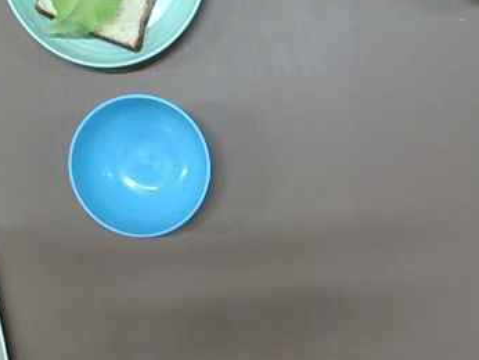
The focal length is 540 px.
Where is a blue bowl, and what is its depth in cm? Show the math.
Location: (140, 166)
Endpoints: (140, 94), (140, 236)
Span in pixels = 236 - 94 = 142 px
Physical span ~ 13.6 cm
Distance from the camera = focal length * physical span / span in pixels = 540 * 13.6 / 142 = 51.7 cm
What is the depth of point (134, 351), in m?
0.597
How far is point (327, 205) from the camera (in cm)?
56.5
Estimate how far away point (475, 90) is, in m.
0.542
